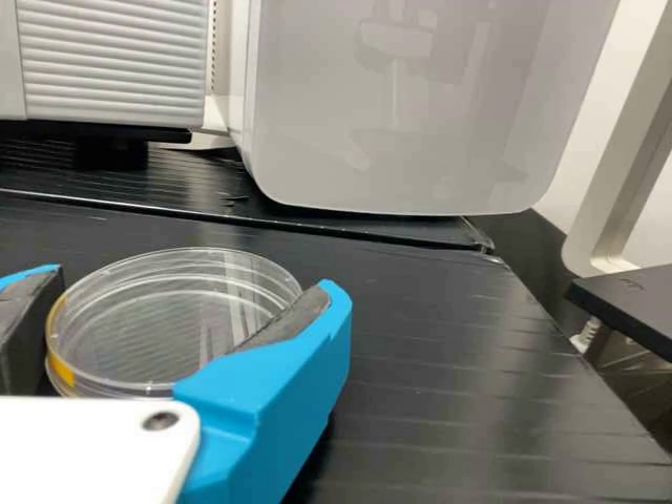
Input: Determine whether the point at (639,91) or the point at (417,431) is closer to the camera.
Output: The nearer one is the point at (417,431).
Input: Please compare the point at (400,403) and the point at (462,207) and say which is nearer to the camera.
Output: Going with the point at (400,403).
Input: Out of the point at (655,130) and the point at (647,469), which is closer in?
Output: The closer one is the point at (647,469).
